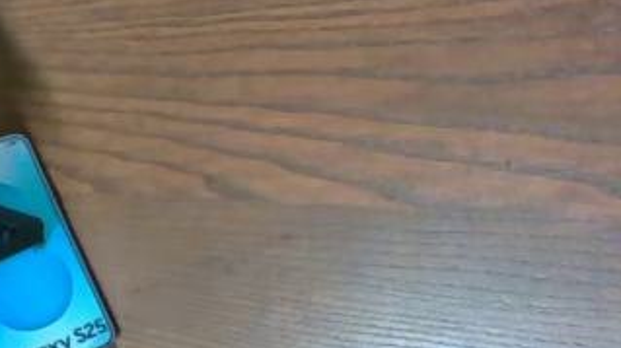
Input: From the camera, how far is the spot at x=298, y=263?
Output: It's 0.305 m away.
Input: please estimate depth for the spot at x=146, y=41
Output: Roughly 0.340 m from the viewpoint.
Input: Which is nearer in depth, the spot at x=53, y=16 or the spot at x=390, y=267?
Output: The closer one is the spot at x=390, y=267.
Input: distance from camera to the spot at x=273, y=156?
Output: The spot at x=273, y=156 sits about 0.309 m away.
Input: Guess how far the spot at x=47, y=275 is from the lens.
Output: The camera is 0.351 m from the spot at x=47, y=275.
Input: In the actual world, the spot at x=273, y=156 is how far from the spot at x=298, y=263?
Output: They're about 0.053 m apart.
